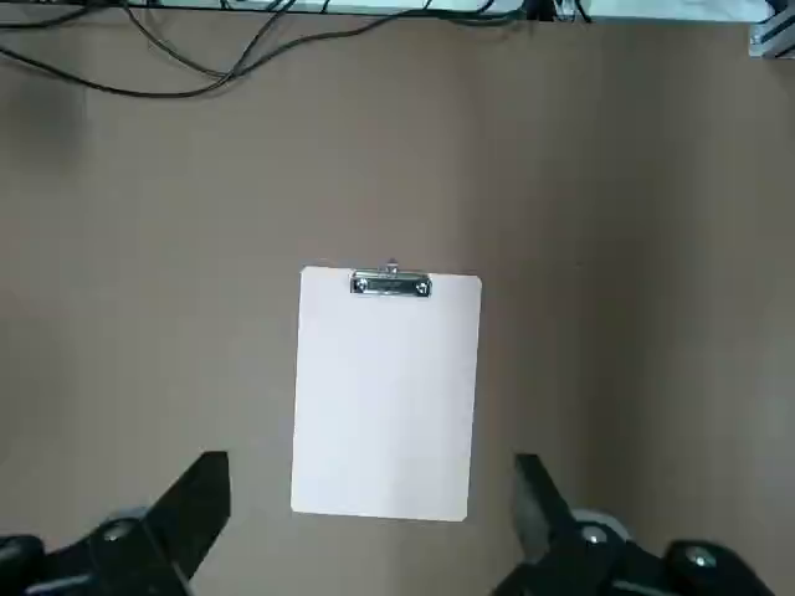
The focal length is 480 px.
Q1. What is the current distance between the fingertips and the metal clip? No need to be exact.
A1. ~45 cm

